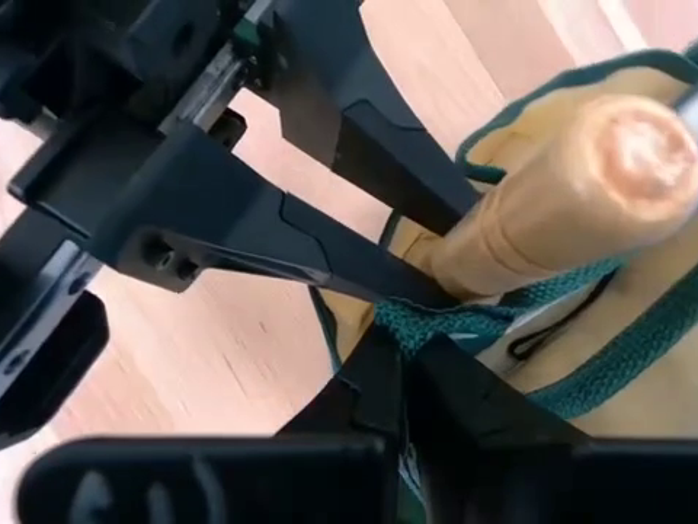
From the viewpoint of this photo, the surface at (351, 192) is 9.6 in away.
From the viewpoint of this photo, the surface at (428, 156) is 4.6 in away.
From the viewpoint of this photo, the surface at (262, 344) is 9.3 in away.
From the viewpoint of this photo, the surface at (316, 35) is 4.2 in away.
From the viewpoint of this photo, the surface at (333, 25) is 4.2 in away.
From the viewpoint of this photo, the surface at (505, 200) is 3.3 in away.
